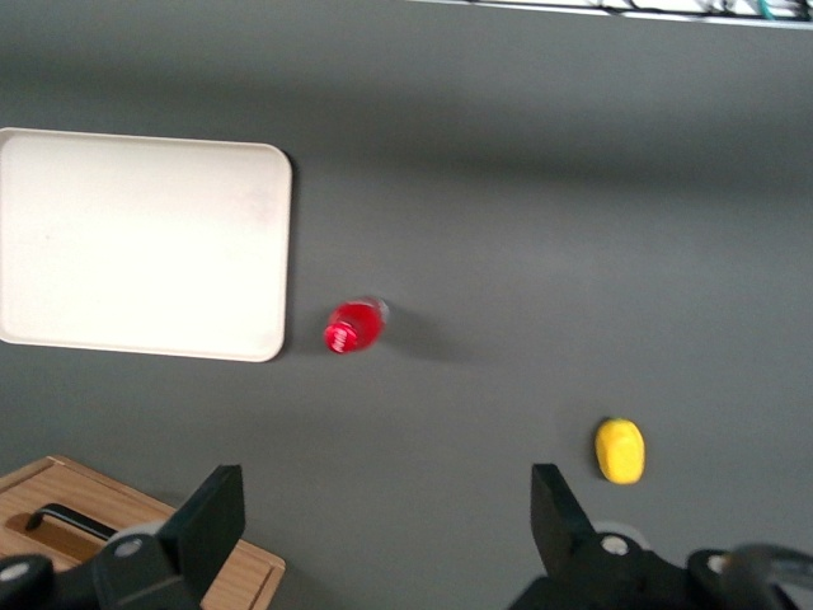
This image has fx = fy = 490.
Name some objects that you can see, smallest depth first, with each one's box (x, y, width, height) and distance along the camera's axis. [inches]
- red bottle: [324, 297, 65, 58]; 17.8 in
- yellow oval object: [596, 419, 49, 65]; 22.8 in
- wooden box: [0, 458, 285, 152]; 23.2 in
- white rectangular tray: [0, 128, 291, 234]; 23.9 in

